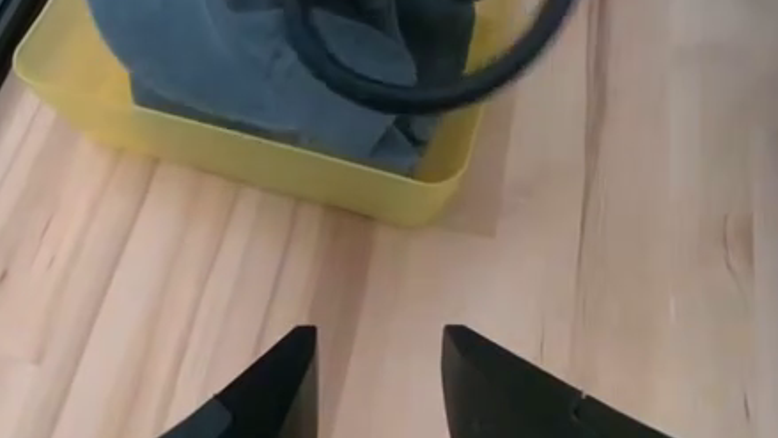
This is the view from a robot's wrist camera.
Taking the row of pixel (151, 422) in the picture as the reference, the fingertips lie above it.
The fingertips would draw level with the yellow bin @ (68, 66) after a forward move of 26 cm.
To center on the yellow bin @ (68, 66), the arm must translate left.
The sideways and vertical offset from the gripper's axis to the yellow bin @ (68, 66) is 17 cm to the left and 5 cm up.
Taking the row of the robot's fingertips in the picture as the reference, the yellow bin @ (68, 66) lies above it.
